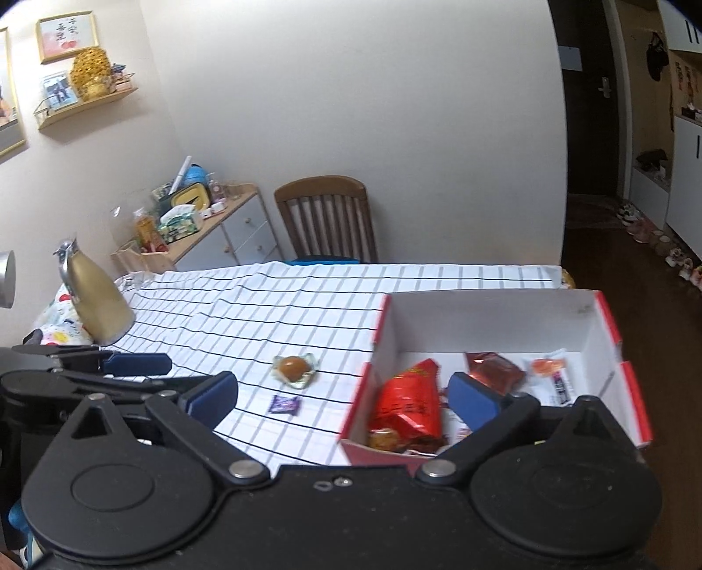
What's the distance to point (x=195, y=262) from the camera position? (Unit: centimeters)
99.2 cm

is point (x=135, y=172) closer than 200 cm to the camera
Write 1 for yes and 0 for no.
1

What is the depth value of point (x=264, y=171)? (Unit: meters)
1.277 m

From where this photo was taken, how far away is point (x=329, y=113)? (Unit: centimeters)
105.9 cm

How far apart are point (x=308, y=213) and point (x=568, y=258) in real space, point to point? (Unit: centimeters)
153.9 cm

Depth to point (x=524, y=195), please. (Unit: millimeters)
1038 mm

